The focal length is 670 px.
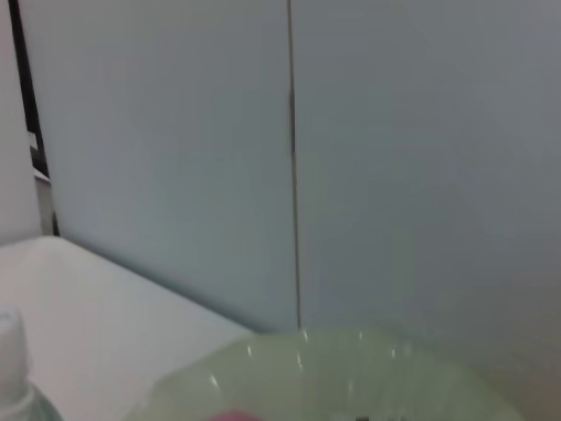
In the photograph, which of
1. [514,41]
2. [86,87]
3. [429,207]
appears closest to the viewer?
[514,41]

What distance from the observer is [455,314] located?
41.1cm

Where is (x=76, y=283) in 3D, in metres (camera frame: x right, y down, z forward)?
(-0.197, 0.071, 0.660)

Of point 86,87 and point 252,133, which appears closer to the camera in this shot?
point 252,133

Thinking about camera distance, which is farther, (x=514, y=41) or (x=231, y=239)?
(x=231, y=239)

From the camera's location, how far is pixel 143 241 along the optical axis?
66.6 cm

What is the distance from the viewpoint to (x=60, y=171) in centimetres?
75.6

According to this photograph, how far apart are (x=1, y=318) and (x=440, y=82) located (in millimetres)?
262

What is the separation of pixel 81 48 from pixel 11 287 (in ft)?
0.78

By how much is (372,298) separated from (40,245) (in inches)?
17.44

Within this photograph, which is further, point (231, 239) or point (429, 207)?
point (231, 239)

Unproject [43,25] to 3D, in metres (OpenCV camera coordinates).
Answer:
(-0.239, -0.187, 0.690)

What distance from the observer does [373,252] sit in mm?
446

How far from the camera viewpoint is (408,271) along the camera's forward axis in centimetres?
42.9

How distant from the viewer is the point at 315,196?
473 mm

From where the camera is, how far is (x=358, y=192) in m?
0.44

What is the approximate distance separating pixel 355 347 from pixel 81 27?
408 mm

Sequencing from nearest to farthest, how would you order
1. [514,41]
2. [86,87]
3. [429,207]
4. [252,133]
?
[514,41]
[429,207]
[252,133]
[86,87]

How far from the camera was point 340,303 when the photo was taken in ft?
1.58

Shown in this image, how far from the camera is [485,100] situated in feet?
1.17

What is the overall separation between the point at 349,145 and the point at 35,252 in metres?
0.44

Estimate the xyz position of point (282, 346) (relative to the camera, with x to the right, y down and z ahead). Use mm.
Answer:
(1, 87, 430)

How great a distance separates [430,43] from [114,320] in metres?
0.36
